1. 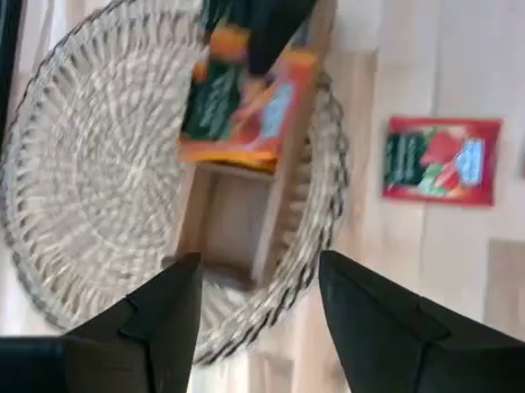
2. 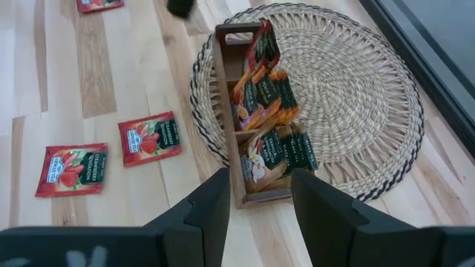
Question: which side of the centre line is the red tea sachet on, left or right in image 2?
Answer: Left.

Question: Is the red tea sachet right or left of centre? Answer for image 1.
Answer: Right.

